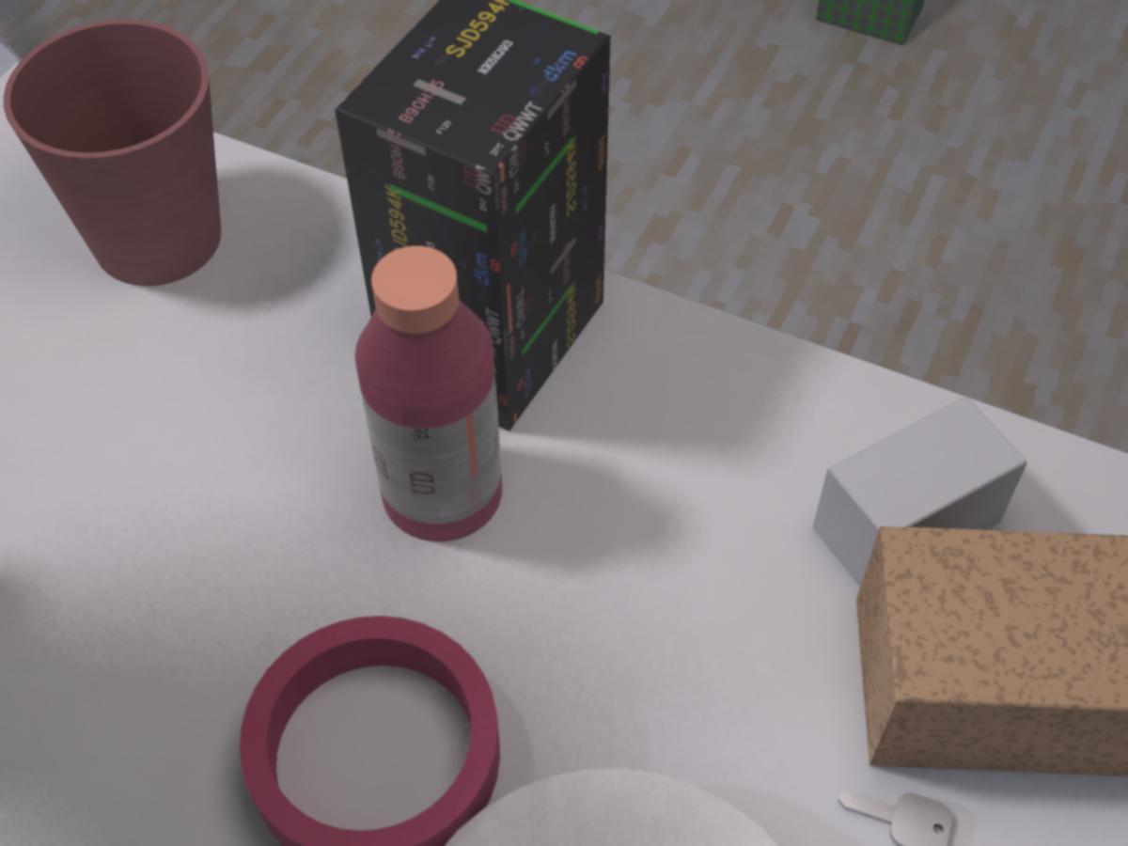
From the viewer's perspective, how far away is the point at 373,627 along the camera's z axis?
1.869 feet

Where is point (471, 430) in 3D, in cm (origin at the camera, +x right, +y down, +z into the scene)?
(-3.6, 0.3, 56.5)

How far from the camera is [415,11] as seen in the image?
7.457 ft

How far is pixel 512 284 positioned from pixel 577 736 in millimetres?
178

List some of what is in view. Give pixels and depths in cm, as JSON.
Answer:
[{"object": "bottle", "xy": [430, 399], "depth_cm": 54.0}, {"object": "cup", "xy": [118, 105], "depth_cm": 69.5}]

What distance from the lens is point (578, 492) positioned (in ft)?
2.079

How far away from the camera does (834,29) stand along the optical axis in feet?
7.363

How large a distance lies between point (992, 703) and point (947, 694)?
0.015 metres

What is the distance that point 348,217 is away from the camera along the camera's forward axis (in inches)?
28.66

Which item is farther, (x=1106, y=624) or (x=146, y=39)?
(x=146, y=39)

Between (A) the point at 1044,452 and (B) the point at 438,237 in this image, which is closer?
(B) the point at 438,237

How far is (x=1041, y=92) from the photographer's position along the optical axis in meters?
2.161

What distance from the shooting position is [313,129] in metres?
2.123

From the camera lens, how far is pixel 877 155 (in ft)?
6.847

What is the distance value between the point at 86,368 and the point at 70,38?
0.149 meters

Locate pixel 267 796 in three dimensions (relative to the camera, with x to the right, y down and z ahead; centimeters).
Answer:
(-10.7, 13.5, 53.0)

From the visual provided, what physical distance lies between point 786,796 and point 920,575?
3.86 inches

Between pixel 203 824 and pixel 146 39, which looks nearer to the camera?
pixel 203 824
